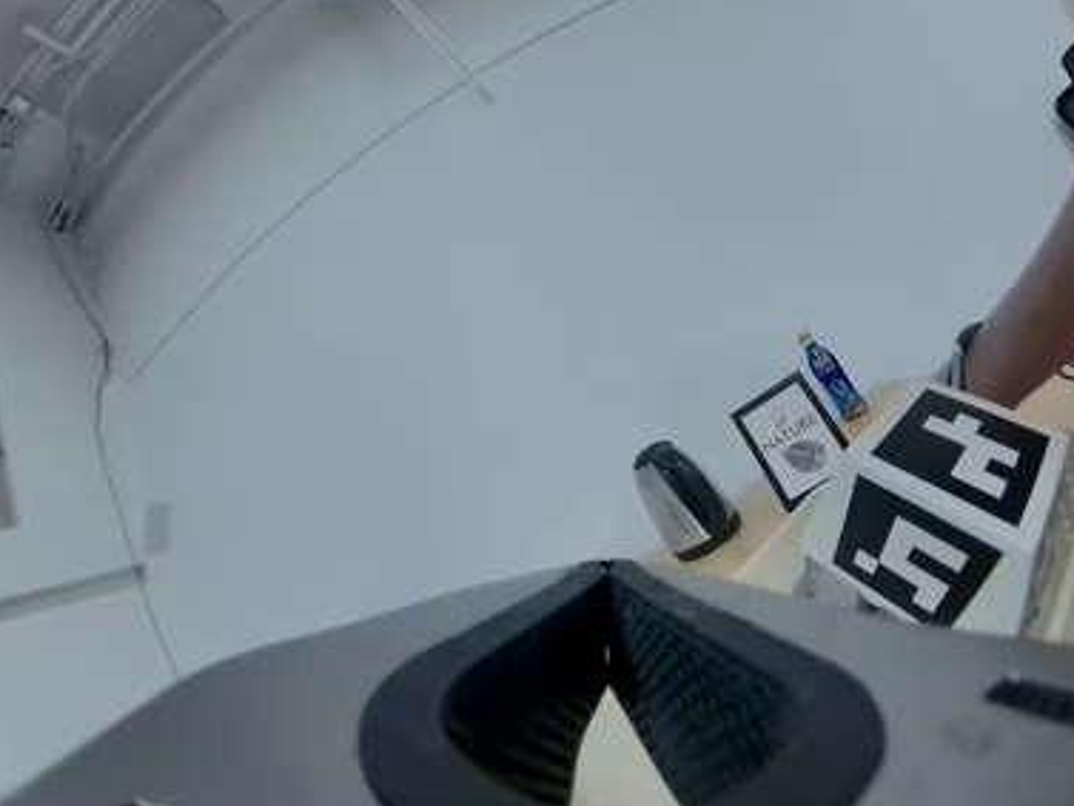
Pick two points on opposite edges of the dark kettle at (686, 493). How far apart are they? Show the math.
Actual span ≈ 13.2 cm
Edges: (653, 521), (708, 476)
Span in the image = √((708 - 653)² + (521 - 476)²) = 71 px
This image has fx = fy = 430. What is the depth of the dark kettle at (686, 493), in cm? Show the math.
Distance = focal length · actual span / span in the image = 430 · 13.2 / 71 = 79.9 cm
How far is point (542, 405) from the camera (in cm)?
99.0
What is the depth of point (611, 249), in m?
1.017
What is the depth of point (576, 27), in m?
1.101
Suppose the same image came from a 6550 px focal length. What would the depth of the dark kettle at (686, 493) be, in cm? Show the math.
Distance = focal length · actual span / span in the image = 6550 · 13.2 / 71 = 1217.7 cm
